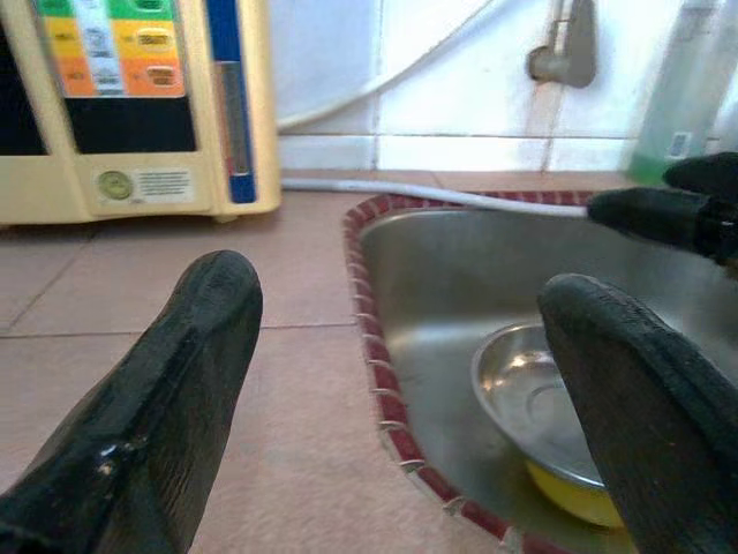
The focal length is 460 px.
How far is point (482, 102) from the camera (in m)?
0.47
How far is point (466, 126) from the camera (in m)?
0.48
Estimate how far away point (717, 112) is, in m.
0.45
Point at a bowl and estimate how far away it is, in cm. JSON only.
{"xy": [516, 377], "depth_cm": 37.1}
